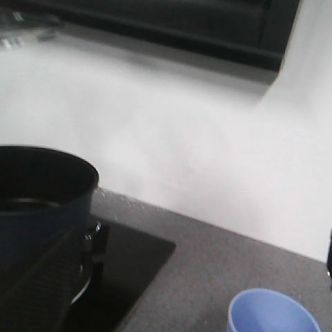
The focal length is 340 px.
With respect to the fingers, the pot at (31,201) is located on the left.
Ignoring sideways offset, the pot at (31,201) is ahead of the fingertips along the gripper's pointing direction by 31.5 centimetres.
